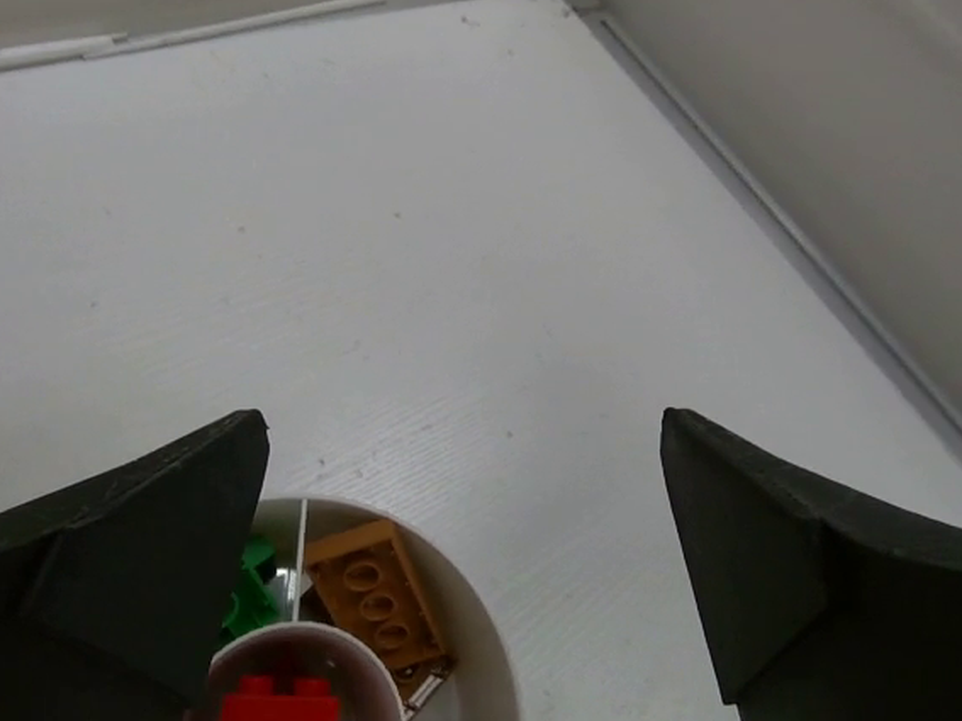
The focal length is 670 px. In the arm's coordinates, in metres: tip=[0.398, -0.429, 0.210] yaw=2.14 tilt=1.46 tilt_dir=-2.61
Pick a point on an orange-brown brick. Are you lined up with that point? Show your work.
Orange-brown brick: at (375, 591)
Spot straight below the gripper: (384, 541)
Gap right in the image ≈ 0.001 m
Gap up in the image ≈ -0.014 m
Image right, in the arm's axes = (cos(yaw), sin(yaw)) = (cos(2.14), sin(2.14)) = (-0.539, 0.842)
Image up, in the arm's axes = (-sin(yaw), cos(yaw)) = (-0.842, -0.539)
Move = gap right × image right + gap up × image up = 0.001 × (-0.539, 0.842) + (-0.014) × (-0.842, -0.539) = (0.011, 0.008) m
New position = tip + move = (0.398, -0.429) + (0.011, 0.008) = (0.409, -0.421) m
Length of the move = √(0.011² + 0.008²) = 0.014 m
Lined up (within 0.02 m)? 0.014 < 0.02, so yes
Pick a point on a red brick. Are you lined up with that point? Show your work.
Red brick: at (277, 716)
Spot straight below the gripper: (384, 541)
Gap right in the image ≈ -0.028 m
Gap up in the image ≈ -0.055 m
Image right, in the arm's axes = (cos(yaw), sin(yaw)) = (cos(2.14), sin(2.14)) = (-0.539, 0.842)
Image up, in the arm's axes = (-sin(yaw), cos(yaw)) = (-0.842, -0.539)
Move = gap right × image right + gap up × image up = -0.028 × (-0.539, 0.842) + (-0.055) × (-0.842, -0.539) = (0.061, 0.006) m
New position = tip + move = (0.398, -0.429) + (0.061, 0.006) = (0.459, -0.423) m
Length of the move = √(0.061² + 0.006²) = 0.061 m
Lined up (within 0.02 m)? 0.061 ≥ 0.02, so no
